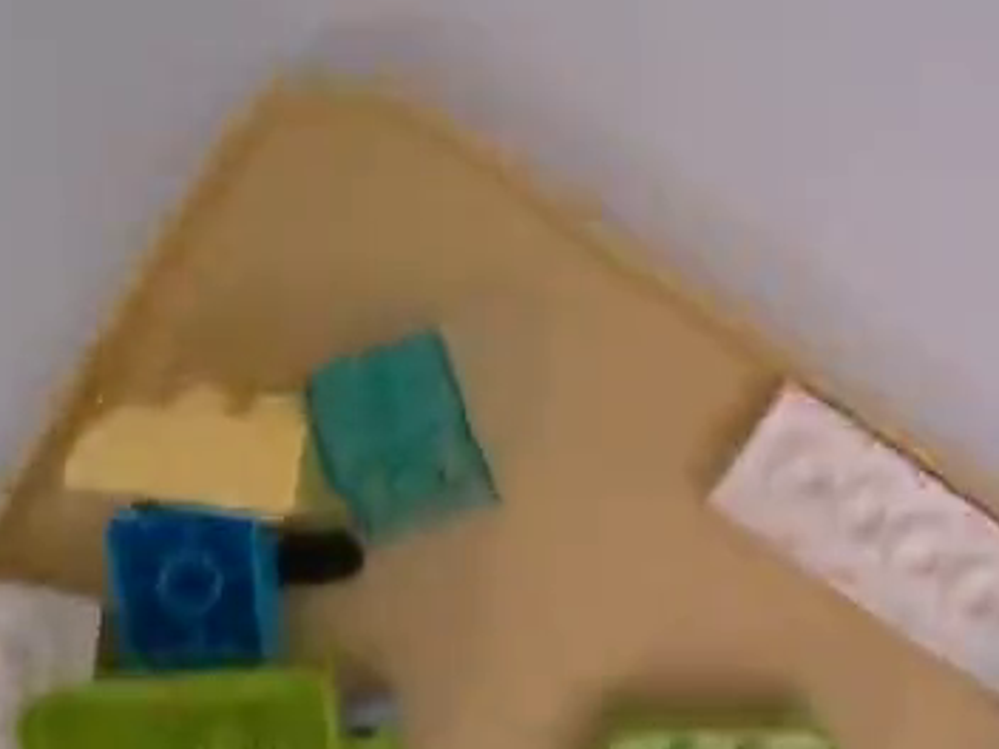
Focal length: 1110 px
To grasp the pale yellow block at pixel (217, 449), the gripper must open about 0.9 in.
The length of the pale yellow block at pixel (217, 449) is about 1.9 in.
